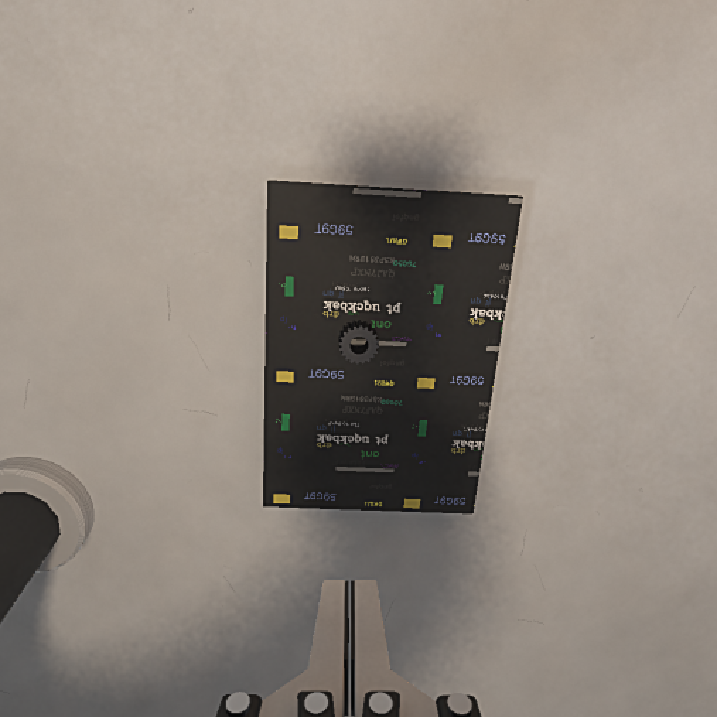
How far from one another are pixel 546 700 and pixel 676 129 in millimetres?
480

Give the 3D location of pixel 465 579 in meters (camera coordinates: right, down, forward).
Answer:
(0.088, 0.181, 0.462)

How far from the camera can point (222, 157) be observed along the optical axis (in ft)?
1.130

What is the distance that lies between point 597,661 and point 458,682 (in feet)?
0.403

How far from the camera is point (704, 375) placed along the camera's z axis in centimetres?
41.0

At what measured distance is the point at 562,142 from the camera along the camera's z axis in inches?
13.84

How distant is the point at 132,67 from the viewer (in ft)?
1.066

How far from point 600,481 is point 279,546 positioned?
0.255m

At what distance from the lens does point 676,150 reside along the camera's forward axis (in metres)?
0.357

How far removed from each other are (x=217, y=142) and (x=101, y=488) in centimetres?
26.6

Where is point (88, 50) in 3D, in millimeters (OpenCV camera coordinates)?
(-157, -179, 321)

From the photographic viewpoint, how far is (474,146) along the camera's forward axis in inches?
13.77

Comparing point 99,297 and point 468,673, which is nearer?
point 99,297

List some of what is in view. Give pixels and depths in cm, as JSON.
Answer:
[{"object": "book", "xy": [422, 364], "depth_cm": 38.6}, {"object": "gear", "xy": [358, 351], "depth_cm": 37.0}]

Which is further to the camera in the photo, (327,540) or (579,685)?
(579,685)

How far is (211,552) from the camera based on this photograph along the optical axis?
1.448 ft

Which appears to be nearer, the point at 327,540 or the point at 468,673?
the point at 327,540

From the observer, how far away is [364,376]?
1.269ft
